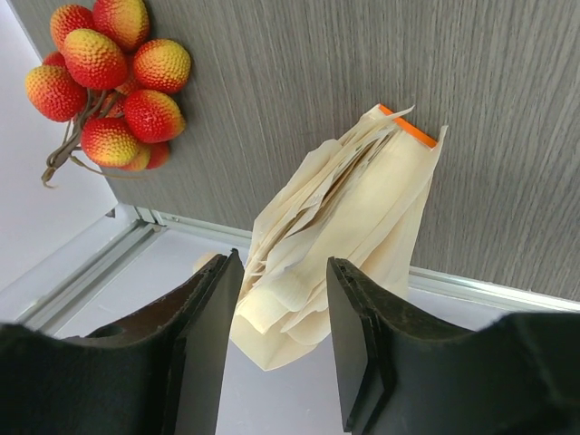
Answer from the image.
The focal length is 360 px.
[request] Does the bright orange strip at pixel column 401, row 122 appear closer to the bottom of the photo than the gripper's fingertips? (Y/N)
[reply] N
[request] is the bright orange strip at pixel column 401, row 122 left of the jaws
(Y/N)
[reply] N
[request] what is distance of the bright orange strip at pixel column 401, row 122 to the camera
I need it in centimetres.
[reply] 21.6 cm
